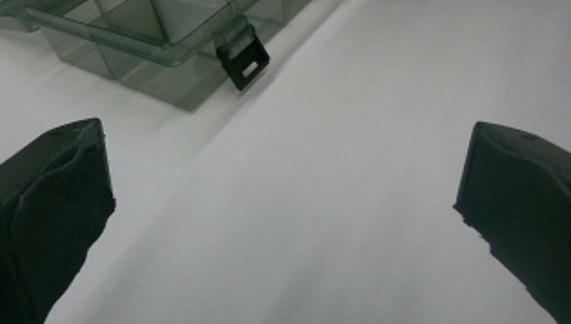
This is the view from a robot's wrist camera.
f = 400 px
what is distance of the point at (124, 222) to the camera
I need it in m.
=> 0.166 metres
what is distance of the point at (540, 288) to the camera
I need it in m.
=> 0.073 metres
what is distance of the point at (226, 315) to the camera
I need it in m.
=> 0.137 metres
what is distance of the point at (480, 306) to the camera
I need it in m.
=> 0.134 metres
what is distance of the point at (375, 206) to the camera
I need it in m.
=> 0.162 metres
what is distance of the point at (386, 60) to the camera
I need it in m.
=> 0.226 metres
